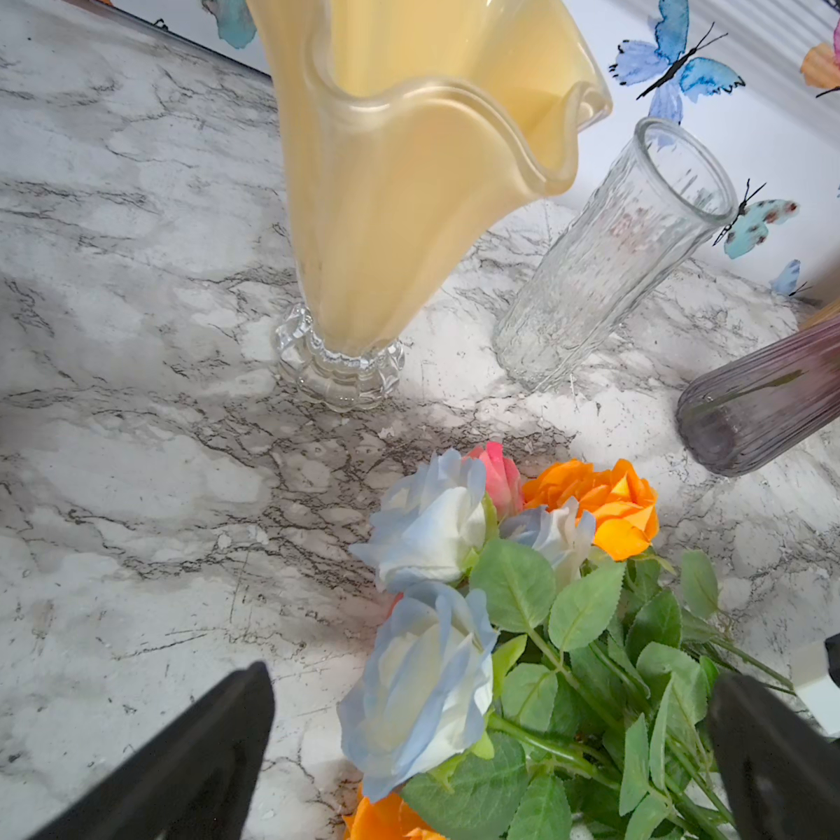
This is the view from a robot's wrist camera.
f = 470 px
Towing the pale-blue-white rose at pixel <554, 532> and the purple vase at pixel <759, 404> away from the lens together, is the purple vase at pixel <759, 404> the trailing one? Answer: no
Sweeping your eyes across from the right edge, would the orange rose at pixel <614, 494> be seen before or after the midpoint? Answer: before
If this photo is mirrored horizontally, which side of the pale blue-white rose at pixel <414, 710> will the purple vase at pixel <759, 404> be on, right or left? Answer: left
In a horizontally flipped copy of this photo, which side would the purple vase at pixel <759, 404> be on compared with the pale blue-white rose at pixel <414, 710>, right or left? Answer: left
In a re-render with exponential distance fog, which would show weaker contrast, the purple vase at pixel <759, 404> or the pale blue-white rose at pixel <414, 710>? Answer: the purple vase
